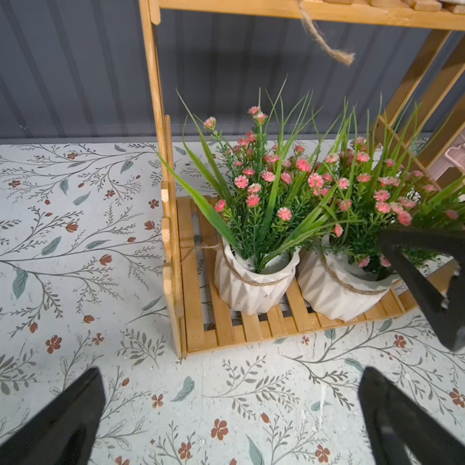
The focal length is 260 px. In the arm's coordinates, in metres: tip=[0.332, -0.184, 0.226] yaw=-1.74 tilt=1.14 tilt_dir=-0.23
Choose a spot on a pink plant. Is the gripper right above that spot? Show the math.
Pink plant: pixel (285, 214)
Spot straight below the gripper: (203, 424)
Offset right in the image ~ 0.052 m
Offset up in the image ~ 0.123 m
Image right, in the arm's axes = (cos(yaw), sin(yaw)) = (cos(-1.74), sin(-1.74)) = (-0.168, -0.986)
Image up, in the arm's axes = (-sin(yaw), cos(yaw)) = (0.986, -0.168)
Move = offset right * image right + offset up * image up = 0.052 * (-0.168, -0.986) + 0.123 * (0.986, -0.168) = (0.113, -0.072) m
New position = tip + move = (0.332, -0.184) + (0.113, -0.072) = (0.445, -0.256) m
Length of the move = sqrt(0.113**2 + (-0.072)**2) = 0.134 m
Lined up (within 0.02 m)? 0.134 >= 0.02, so no
